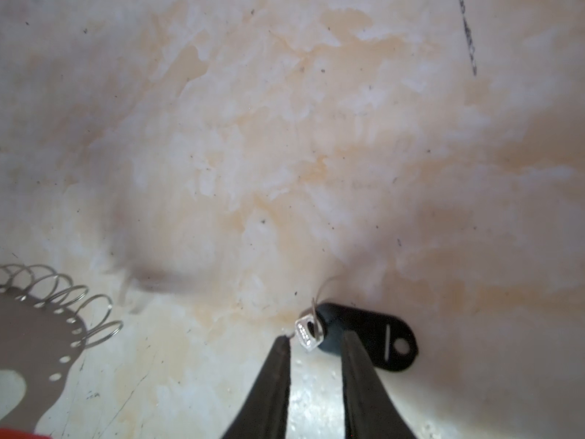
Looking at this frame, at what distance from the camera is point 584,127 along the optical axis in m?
0.08

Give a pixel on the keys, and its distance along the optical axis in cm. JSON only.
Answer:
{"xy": [307, 334], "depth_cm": 12.2}

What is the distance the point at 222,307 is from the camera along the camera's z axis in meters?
0.15

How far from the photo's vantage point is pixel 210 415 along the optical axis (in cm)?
14.8

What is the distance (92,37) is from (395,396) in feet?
1.11

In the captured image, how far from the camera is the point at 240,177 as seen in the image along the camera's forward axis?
0.15 m

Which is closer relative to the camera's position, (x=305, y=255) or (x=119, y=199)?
(x=305, y=255)

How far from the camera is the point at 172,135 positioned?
177mm

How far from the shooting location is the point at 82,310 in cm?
21.2

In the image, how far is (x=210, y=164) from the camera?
15.9 cm

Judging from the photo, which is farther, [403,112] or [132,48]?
[132,48]

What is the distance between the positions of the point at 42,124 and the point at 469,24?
1.175 ft

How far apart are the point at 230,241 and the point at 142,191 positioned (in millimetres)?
87

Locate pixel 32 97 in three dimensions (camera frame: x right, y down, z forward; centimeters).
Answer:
(-26.4, -11.7, 27.7)

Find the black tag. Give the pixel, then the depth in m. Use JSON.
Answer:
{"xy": [376, 328], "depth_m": 0.107}

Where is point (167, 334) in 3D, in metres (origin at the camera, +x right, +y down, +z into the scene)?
(-0.079, 0.069, 0.168)

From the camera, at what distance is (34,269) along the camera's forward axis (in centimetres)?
25.2

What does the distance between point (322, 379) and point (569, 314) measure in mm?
100

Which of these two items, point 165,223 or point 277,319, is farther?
point 165,223
